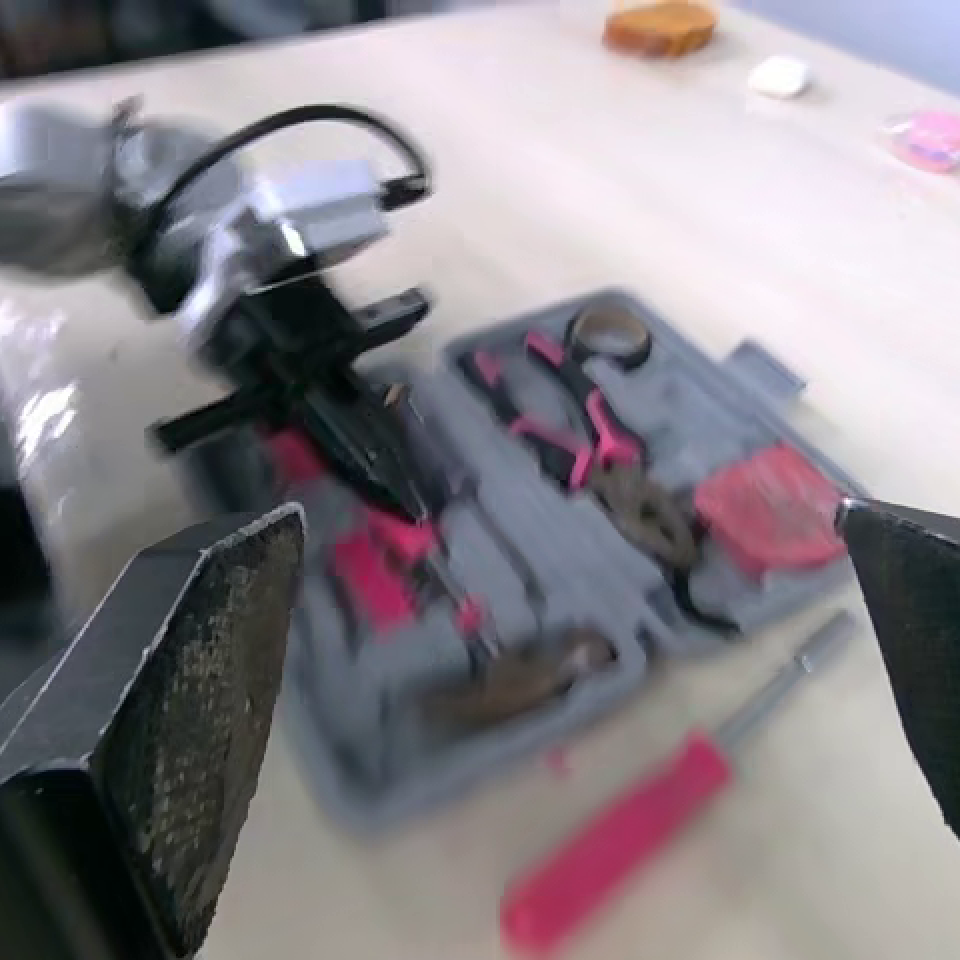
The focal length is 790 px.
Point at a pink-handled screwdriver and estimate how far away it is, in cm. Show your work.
Location: (569, 885)
Endpoints: (662, 762), (704, 807)
Size in pixels = √((704 - 662)² + (807 - 762)²) = 62 px
Physical size ≈ 1.9 cm
Distance = focal length × physical size / size in pixels = 790 × 1.9 / 62 = 24.2 cm
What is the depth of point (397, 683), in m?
0.270
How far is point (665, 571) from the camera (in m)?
0.305
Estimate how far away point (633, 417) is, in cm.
36.0
